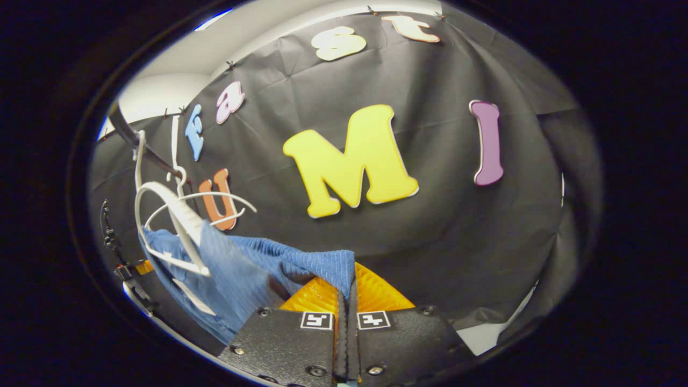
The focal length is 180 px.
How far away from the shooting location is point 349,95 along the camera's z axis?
44.2cm

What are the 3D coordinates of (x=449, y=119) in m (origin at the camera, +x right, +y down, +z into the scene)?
(0.294, -0.254, 0.375)

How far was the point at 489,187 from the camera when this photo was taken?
38.9 centimetres

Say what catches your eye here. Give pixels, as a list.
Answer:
- white plastic hanger (172,215)

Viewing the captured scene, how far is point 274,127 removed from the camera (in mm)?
517

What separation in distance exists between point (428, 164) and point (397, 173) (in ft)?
0.30

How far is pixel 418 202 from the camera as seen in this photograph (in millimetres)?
440

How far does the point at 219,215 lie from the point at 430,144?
0.91m

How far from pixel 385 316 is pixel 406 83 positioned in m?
0.58

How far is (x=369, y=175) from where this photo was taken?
454 mm

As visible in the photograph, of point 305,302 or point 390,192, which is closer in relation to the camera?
point 305,302

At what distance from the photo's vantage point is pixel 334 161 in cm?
47.1

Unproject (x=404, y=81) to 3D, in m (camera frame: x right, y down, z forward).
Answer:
(0.179, -0.398, 0.385)

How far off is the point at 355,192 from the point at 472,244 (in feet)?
1.46

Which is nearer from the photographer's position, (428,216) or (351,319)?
(351,319)

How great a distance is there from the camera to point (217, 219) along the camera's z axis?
666 mm

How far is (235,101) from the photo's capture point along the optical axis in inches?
21.37
